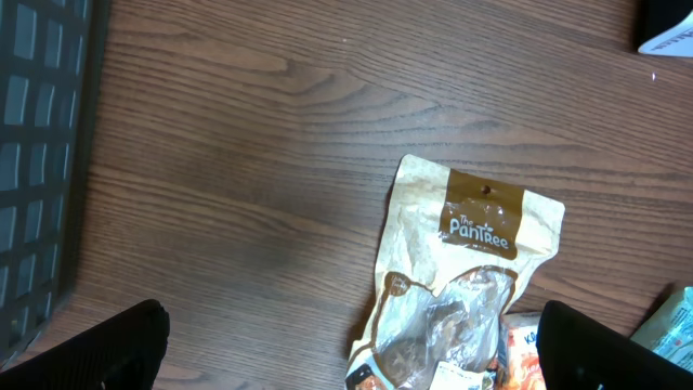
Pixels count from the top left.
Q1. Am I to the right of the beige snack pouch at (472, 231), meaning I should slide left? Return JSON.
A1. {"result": false}

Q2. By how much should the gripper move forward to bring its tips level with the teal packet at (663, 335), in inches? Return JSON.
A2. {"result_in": 6.1}

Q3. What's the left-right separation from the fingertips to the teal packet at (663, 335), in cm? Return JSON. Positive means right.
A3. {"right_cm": 28.2}

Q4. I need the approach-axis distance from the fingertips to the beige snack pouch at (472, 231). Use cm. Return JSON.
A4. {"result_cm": 17.6}

